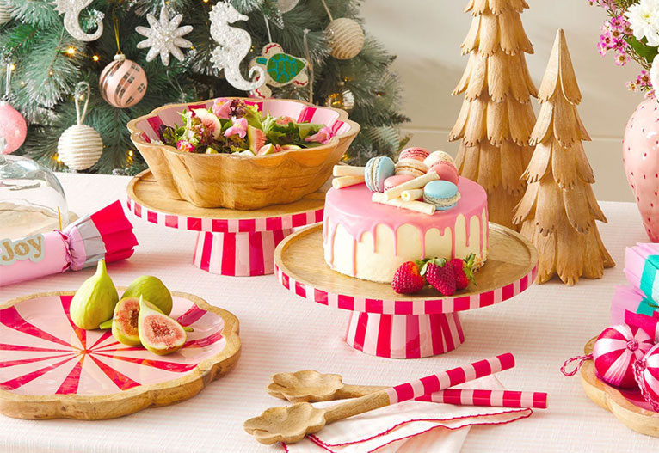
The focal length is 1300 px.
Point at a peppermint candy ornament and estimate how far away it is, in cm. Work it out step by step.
Location: (616, 355)
Edge pixels: (565, 375), (650, 337)
Size in the image = √((650 - 565)² + (375 - 337)²) = 93 px
Real size ≈ 9.6 cm
Distance from the camera = focal length · real size / size in the image = 1300 · 9.6 / 93 = 134.2 cm
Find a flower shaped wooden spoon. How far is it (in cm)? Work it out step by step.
Location: (317, 419)
Edge pixels: (248, 431), (514, 359)
Size in the image = √((514 - 248)² + (431 - 359)²) = 276 px
Real size ≈ 28.1 cm
Distance from the camera = focal length · real size / size in the image = 1300 · 28.1 / 276 = 132.4 cm
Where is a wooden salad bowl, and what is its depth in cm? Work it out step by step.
Location: (243, 168)
Edge pixels: (147, 163), (345, 151)
Size in the image = √((345 - 147)² + (163 - 151)²) = 198 px
Real size ≈ 24.9 cm
Distance from the camera = focal length · real size / size in the image = 1300 · 24.9 / 198 = 163.5 cm
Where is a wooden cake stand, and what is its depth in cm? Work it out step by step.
Location: (398, 311)
Edge pixels: (277, 278), (522, 290)
Size in the image = √((522 - 277)² + (290 - 278)²) = 245 px
Real size ≈ 27.6 cm
Distance from the camera = focal length · real size / size in the image = 1300 · 27.6 / 245 = 146.4 cm
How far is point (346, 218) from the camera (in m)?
1.458
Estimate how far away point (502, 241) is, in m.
1.569
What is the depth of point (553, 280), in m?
1.687
